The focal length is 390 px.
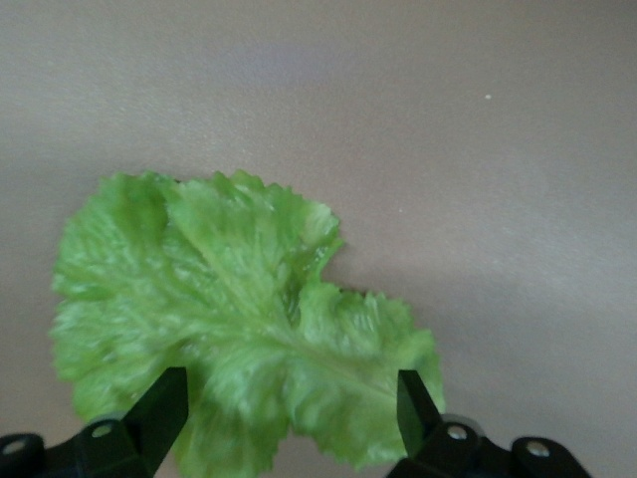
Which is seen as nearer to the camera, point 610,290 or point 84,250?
point 84,250

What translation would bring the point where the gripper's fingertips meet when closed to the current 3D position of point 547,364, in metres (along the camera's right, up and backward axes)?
(0.111, 0.005, -0.005)

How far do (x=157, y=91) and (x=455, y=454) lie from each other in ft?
0.525

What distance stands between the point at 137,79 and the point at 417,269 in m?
0.136

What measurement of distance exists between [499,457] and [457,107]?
12.6 centimetres

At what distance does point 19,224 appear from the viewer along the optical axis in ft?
0.504

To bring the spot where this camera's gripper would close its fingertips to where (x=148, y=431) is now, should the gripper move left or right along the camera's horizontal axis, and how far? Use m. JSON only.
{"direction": "left", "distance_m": 0.042}

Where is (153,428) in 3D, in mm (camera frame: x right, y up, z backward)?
(-53, -60, -121)

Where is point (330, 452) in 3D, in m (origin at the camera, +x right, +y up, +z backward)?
(0.004, -0.076, -0.138)

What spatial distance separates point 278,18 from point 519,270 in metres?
0.144

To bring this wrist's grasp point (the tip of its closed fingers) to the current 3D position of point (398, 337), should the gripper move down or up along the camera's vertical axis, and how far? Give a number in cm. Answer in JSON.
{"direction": "up", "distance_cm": 2.1}

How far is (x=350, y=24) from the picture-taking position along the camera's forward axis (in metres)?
0.153

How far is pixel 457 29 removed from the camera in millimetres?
155

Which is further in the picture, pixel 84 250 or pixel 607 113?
pixel 607 113

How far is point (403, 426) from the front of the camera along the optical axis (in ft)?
0.456

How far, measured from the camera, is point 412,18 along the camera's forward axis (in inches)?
6.06

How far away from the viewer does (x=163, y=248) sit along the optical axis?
143mm

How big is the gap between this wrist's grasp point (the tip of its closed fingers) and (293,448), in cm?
3.1

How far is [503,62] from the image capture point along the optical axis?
0.515ft

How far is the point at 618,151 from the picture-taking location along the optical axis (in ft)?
0.533

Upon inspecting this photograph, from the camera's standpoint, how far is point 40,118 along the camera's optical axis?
0.150m

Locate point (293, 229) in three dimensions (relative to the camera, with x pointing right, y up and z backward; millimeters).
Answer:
(-10, 4, -144)

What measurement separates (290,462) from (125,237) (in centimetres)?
11.7

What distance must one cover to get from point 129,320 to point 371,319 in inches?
3.73

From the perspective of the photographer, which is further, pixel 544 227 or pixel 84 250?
pixel 544 227
